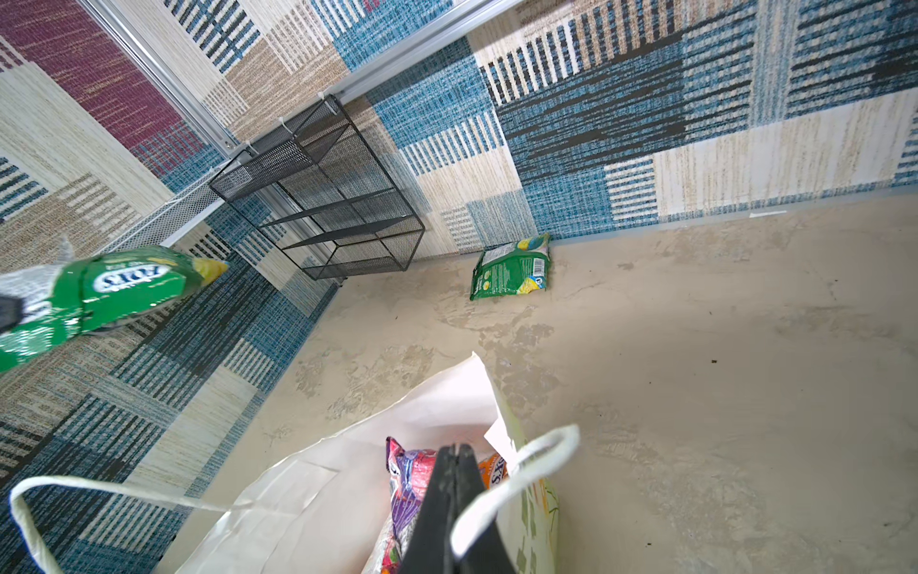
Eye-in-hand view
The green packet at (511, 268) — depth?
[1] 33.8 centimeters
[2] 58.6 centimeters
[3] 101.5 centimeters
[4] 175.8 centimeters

[2] 58.6 centimeters

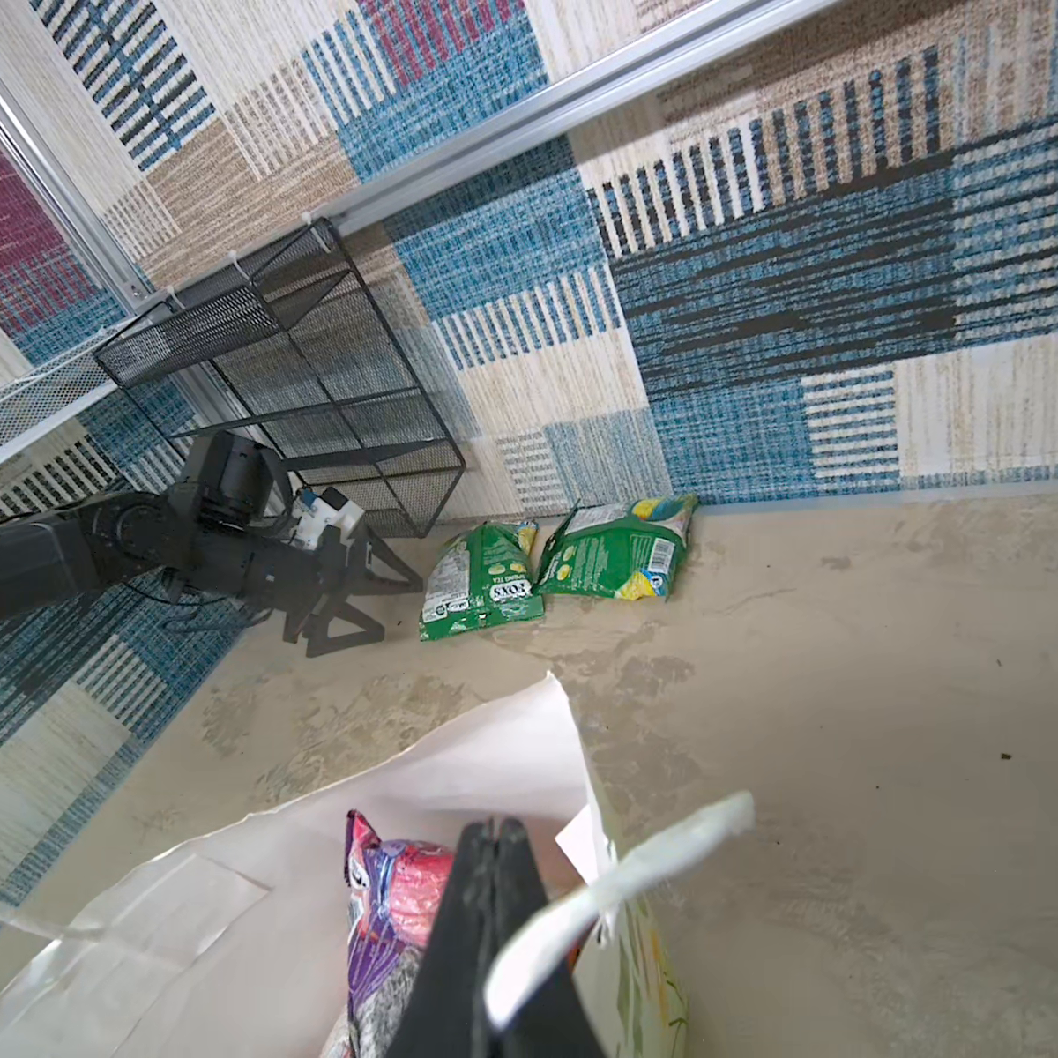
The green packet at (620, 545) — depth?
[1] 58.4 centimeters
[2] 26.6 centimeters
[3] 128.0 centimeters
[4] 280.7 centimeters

[1] 58.4 centimeters

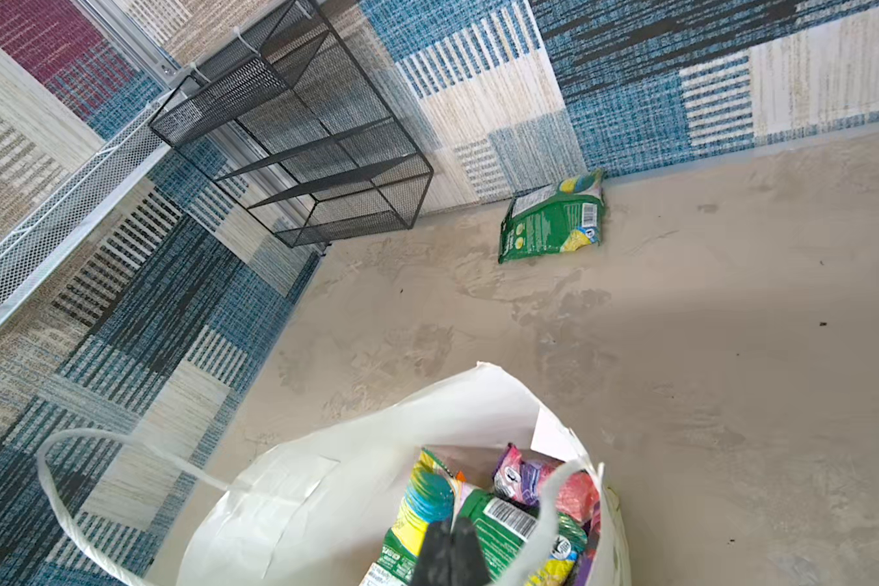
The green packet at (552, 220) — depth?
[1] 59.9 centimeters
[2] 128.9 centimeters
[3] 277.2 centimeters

[1] 59.9 centimeters

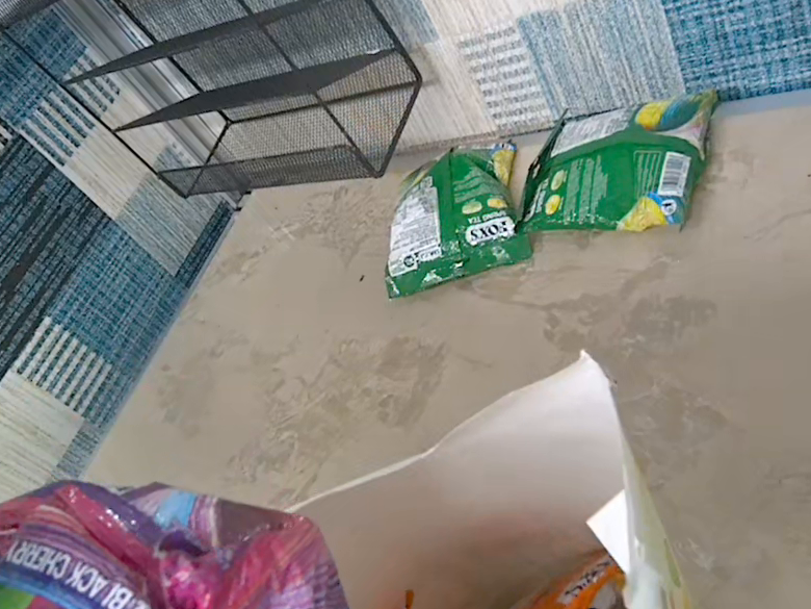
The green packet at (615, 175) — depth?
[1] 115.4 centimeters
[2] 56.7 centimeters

[2] 56.7 centimeters

